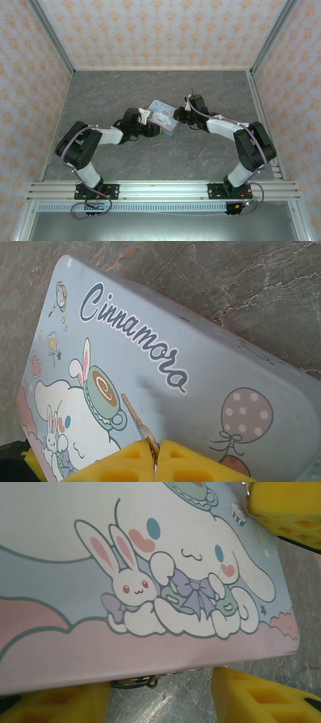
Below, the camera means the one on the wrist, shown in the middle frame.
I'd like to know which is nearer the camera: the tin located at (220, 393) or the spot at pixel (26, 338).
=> The tin located at (220, 393).
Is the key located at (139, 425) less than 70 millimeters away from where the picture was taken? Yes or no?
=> No.
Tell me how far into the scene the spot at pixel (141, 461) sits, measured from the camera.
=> 76 millimeters.
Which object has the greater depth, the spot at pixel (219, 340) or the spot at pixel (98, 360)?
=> The spot at pixel (98, 360).
